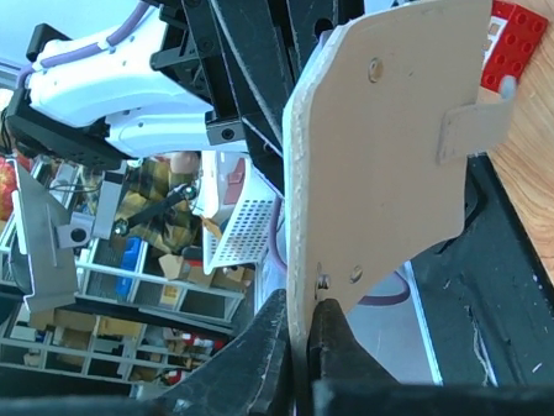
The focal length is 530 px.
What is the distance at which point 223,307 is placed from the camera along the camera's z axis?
4312 mm

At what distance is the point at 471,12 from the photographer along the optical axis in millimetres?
155

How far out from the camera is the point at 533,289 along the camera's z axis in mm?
339

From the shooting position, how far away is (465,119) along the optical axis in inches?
6.62

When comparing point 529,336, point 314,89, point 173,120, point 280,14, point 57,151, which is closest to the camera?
point 314,89

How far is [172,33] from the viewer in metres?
0.367

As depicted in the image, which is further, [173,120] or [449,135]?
[173,120]

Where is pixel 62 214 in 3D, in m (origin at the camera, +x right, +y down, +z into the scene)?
(-0.343, 0.011, 0.889)

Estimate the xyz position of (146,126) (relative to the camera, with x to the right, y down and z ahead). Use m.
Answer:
(-0.118, -0.074, 0.504)

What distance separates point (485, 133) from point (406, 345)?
32.9cm

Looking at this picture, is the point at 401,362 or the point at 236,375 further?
the point at 401,362

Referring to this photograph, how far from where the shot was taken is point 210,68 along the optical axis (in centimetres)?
23.6

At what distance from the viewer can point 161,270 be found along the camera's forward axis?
4347 millimetres

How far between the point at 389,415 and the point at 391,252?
129 millimetres

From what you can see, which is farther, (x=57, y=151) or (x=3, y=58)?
(x=3, y=58)

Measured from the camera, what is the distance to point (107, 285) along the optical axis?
4439 millimetres

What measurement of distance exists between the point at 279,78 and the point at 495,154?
28.6 cm

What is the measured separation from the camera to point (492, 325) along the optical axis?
1.204 feet

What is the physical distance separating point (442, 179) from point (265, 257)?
85.8cm

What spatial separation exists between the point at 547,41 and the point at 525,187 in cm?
11.6

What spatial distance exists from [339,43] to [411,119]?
40mm

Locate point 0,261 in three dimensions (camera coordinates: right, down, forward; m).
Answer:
(-2.166, 0.425, 4.364)

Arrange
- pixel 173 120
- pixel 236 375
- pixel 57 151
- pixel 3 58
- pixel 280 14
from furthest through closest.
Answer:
1. pixel 3 58
2. pixel 57 151
3. pixel 173 120
4. pixel 280 14
5. pixel 236 375
